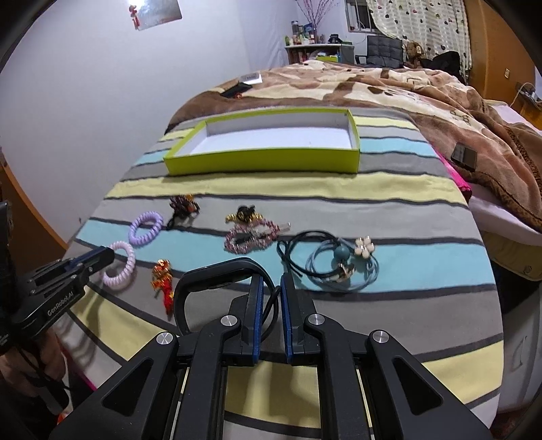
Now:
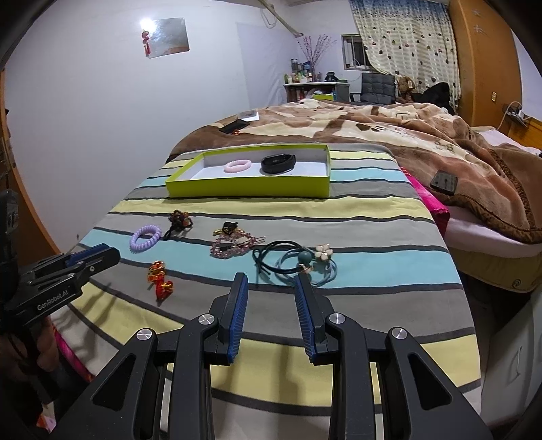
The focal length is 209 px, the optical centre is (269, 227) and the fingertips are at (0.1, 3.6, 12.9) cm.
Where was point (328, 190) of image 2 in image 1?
[357, 164]
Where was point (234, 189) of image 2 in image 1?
[244, 162]
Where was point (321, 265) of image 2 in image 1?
[361, 262]
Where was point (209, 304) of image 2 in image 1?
[228, 304]
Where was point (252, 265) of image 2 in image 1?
[277, 262]
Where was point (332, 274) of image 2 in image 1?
[374, 274]
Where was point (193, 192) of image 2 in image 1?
[197, 167]
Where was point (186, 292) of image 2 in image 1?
[199, 301]
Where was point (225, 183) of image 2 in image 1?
[233, 156]
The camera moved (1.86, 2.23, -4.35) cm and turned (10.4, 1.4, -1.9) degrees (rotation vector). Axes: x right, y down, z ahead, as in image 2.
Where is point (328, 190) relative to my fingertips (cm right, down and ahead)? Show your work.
Same point in image 1: (357, 164)
Lens distortion: too large to triangulate
Depth by eye ~ 27.7 cm
Right of the camera ~ 8.1 cm
Down from the camera ~ -5.1 cm
Offset = (right, down, depth) - fingertips = (8.1, -5.1, 27.7) - (0.1, 3.6, 12.9) = (8.0, -8.7, 14.8) cm
Between the fingers? no
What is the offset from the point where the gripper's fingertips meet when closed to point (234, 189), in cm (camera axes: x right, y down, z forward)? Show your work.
Same point in image 1: (244, 162)
Lens distortion: too large to triangulate
Depth by eye ~ 30.9 cm
Right of the camera ~ -5.4 cm
Down from the camera ~ -5.7 cm
Offset = (right, down, depth) - fingertips = (-5.4, -5.7, 30.9) - (0.1, 3.6, 12.9) = (-5.5, -9.3, 18.0) cm
Between the fingers? no
